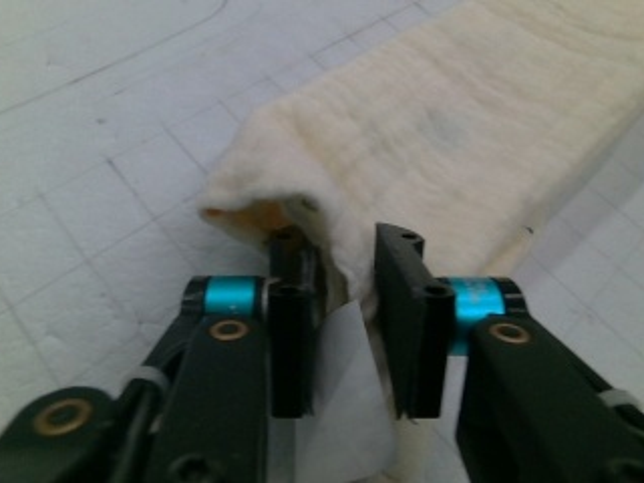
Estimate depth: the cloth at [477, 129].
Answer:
13.0 centimeters
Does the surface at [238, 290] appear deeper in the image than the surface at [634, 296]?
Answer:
No
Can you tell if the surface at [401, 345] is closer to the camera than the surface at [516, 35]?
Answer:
Yes
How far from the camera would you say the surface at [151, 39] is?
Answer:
14.7 centimeters
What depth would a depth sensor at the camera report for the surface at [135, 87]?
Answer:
13.7 centimeters
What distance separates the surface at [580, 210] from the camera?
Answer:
14.5 centimeters
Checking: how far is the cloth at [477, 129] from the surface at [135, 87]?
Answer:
10.7 centimeters
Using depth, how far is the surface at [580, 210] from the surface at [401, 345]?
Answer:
9.9 centimeters
